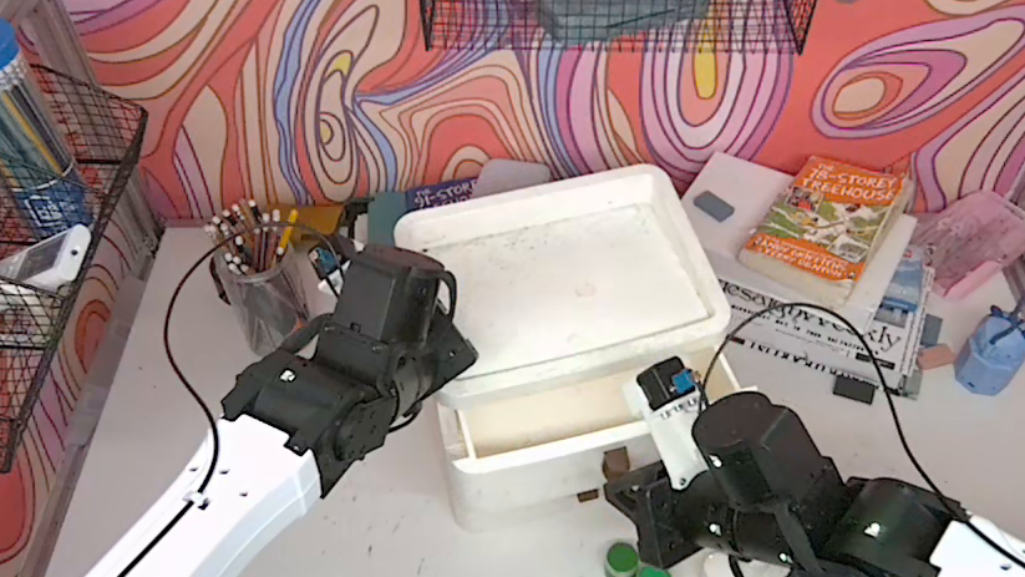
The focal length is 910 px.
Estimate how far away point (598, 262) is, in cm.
87.8
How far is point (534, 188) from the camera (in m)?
0.87
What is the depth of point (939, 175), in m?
1.22
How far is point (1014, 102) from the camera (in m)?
1.13
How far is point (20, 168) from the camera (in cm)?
77.2
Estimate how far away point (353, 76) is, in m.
1.10
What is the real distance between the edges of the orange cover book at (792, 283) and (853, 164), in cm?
19.8
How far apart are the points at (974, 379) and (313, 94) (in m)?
0.85
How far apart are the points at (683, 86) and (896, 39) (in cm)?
24.9
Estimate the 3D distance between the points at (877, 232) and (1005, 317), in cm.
16.2
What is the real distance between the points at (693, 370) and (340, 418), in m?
0.27
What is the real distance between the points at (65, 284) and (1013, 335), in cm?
91.9
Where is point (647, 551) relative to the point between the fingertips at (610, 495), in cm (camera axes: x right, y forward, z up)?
1.9, -9.9, -2.1
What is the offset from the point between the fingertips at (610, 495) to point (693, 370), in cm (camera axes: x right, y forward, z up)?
5.3, -10.2, 11.3
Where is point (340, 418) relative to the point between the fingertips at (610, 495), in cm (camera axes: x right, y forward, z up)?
-17.7, -23.6, 9.4
